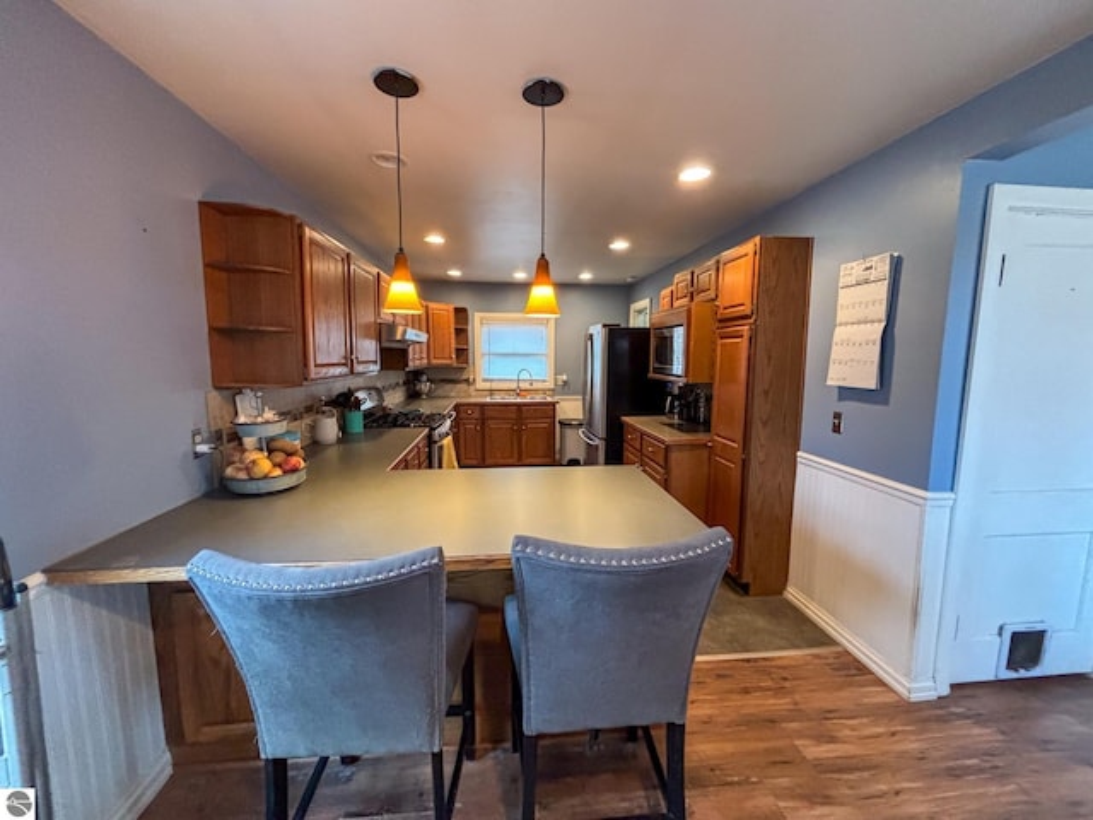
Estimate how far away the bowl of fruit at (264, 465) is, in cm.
192.2
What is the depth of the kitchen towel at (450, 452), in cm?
429.1
